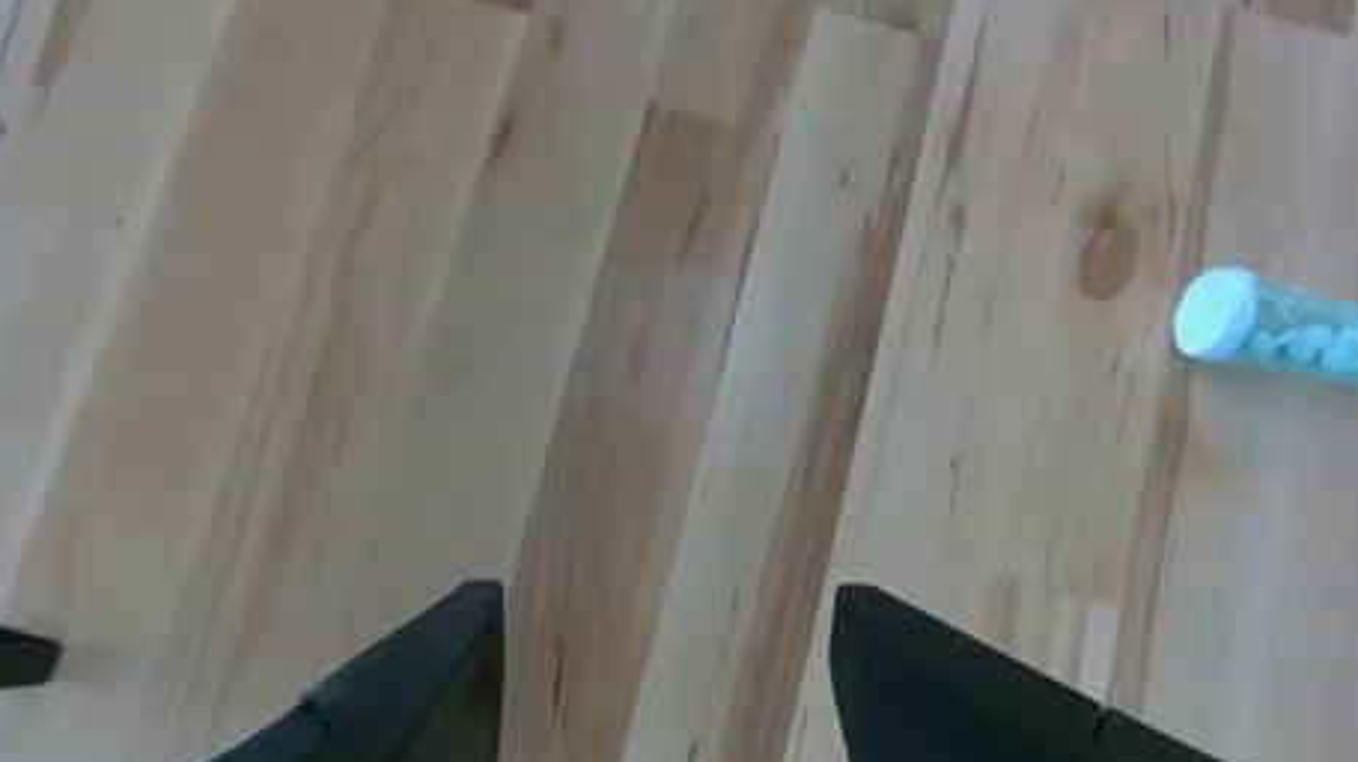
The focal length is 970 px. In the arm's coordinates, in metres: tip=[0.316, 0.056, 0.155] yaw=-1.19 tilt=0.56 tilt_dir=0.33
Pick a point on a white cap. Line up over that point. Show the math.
White cap: pixel (1219, 305)
Spot straight below the gripper: (617, 654)
Error right in the picture ~ 0.177 m
Error up in the picture ~ 0.100 m
Picture right, in the arm's axes = (cos(yaw), sin(yaw)) = (cos(-1.19), sin(-1.19)) = (0.372, -0.928)
Picture up, in the arm's axes = (-sin(yaw), cos(yaw)) = (0.928, 0.372)
Move = error right * picture right + error up * picture up = 0.177 * (0.372, -0.928) + 0.100 * (0.928, 0.372) = (0.159, -0.127) m
Target = tip + move = (0.316, 0.056) + (0.159, -0.127) = (0.475, -0.071) m
Distance to move = sqrt(0.159**2 + (-0.127)**2) = 0.203 m
Lined up before moving (within 0.02 m)? 0.203 >= 0.02, so no
